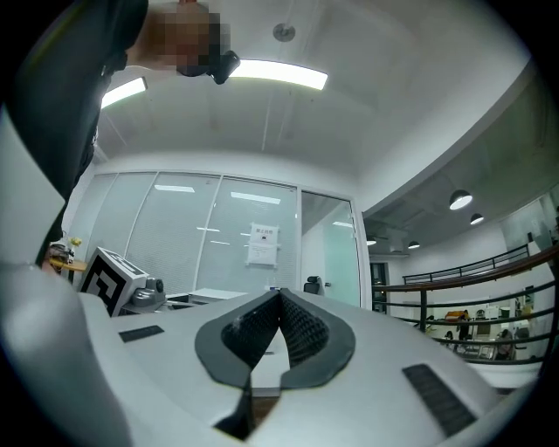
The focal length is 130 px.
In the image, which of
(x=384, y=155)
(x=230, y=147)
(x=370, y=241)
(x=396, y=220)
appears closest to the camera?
(x=384, y=155)

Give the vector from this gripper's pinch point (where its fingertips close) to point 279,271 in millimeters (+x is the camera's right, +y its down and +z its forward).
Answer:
(-10, 447, 1299)

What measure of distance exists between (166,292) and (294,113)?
3.09m

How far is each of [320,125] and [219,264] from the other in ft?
8.79

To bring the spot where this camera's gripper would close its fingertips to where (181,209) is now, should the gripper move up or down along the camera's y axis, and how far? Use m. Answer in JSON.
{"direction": "up", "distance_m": 0.258}

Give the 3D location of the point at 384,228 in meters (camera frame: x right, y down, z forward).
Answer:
(3.588, 0.099, 3.885)

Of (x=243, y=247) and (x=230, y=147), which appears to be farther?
(x=230, y=147)

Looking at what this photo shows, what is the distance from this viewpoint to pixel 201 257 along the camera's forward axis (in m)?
1.29

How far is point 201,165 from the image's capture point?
170.4 cm

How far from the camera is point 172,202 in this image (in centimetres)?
143.7

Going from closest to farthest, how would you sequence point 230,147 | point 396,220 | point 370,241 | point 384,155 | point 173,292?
1. point 173,292
2. point 384,155
3. point 230,147
4. point 370,241
5. point 396,220

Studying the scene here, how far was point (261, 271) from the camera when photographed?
137.0cm

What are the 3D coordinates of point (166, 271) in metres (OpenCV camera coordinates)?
(-1.260, 0.505, 1.153)

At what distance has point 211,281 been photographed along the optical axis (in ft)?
4.04

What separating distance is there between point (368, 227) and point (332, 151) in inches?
110.56

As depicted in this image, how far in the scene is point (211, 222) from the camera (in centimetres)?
145.2

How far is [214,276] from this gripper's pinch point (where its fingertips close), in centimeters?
142.3

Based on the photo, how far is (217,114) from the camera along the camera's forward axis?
181.1 centimetres

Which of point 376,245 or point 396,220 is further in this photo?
point 396,220

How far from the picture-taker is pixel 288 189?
1.82 meters

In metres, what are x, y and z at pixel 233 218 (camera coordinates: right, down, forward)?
(-0.556, -0.080, 1.517)

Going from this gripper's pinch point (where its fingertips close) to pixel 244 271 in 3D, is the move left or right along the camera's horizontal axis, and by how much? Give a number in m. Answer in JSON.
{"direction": "left", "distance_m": 0.379}

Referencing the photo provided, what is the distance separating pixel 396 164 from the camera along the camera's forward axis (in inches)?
52.02

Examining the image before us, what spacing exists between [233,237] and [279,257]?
558 millimetres

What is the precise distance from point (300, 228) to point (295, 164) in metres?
1.11

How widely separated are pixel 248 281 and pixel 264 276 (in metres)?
0.17

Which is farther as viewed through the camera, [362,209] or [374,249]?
[374,249]
